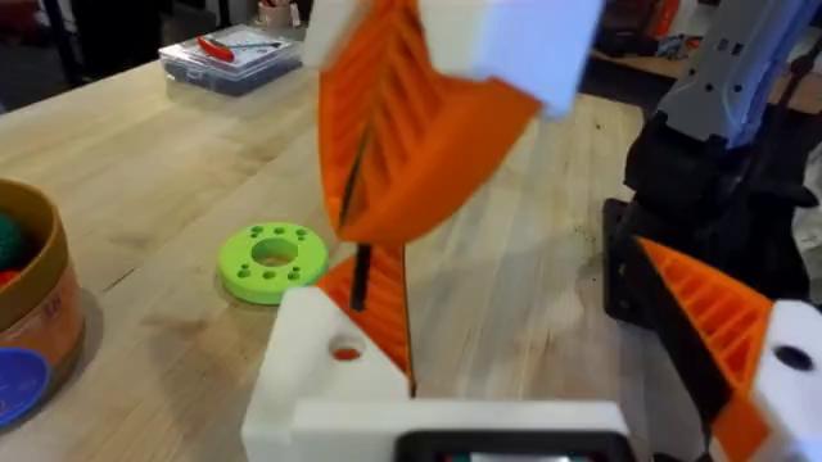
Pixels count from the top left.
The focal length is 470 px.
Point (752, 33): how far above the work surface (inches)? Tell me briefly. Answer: Point (752, 33) is 8.8 inches above the work surface.
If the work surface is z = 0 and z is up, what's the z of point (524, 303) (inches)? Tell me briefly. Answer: Point (524, 303) is 0.0 inches above the work surface.
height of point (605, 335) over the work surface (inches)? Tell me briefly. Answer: Relative to the work surface, the height of point (605, 335) is 0.0 inches.
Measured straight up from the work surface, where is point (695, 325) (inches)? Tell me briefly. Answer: Measured up from the work surface, point (695, 325) is at 8.5 inches.
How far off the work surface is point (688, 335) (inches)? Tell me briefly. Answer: Point (688, 335) is 8.4 inches above the work surface.
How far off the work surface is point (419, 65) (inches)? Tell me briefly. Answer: Relative to the work surface, the height of point (419, 65) is 9.7 inches.
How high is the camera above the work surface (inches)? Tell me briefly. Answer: The camera is 11.1 inches above the work surface.
